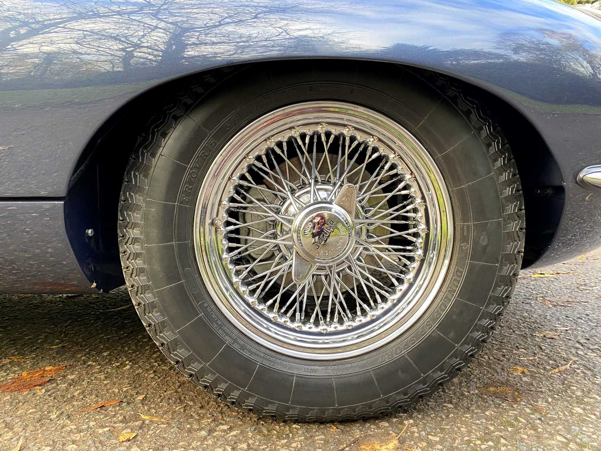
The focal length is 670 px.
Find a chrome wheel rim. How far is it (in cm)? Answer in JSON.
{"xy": [324, 229], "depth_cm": 108.9}
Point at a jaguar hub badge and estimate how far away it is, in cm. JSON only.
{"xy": [323, 233], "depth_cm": 108.9}
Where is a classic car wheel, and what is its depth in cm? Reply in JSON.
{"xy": [320, 237], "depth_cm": 109.0}
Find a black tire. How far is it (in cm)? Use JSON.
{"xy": [257, 364], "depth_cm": 107.6}
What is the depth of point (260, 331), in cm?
109.1
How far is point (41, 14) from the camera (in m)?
0.97
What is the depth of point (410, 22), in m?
0.98
